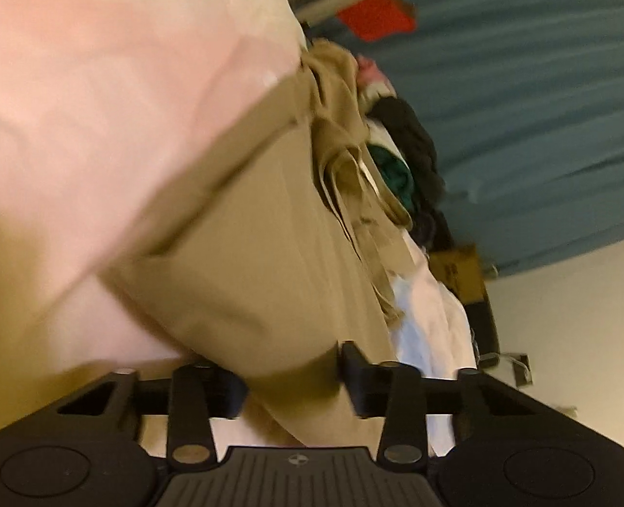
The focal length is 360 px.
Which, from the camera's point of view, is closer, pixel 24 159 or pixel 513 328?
pixel 24 159

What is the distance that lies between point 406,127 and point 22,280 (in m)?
1.20

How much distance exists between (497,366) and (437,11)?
5.373 ft

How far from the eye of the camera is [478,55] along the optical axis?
1.24 meters

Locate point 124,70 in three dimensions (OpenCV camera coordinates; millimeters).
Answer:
(-92, -92, 145)

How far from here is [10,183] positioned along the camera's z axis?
90mm

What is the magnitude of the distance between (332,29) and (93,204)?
142.4 cm

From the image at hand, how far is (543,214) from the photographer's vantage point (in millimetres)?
1657

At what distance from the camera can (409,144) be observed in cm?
115.6

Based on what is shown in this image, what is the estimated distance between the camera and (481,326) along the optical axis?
1.64 meters

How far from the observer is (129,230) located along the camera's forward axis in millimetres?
134

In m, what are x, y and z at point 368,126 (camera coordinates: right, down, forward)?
(0.189, -0.418, 1.134)

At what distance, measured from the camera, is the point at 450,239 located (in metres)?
1.84

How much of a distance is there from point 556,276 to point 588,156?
0.73 m

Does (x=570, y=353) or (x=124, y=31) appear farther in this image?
(x=570, y=353)

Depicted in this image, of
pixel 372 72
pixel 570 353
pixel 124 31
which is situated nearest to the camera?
pixel 124 31

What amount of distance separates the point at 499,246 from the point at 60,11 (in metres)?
2.11

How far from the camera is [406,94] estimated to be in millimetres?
1417

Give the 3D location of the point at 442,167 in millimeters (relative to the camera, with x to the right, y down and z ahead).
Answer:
(613, -402, 1581)

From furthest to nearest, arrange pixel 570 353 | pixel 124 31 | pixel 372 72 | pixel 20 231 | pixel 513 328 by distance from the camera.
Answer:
1. pixel 513 328
2. pixel 570 353
3. pixel 372 72
4. pixel 124 31
5. pixel 20 231

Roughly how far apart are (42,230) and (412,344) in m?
0.47

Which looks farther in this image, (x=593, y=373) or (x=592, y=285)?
(x=592, y=285)

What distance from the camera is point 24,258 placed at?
0.300ft
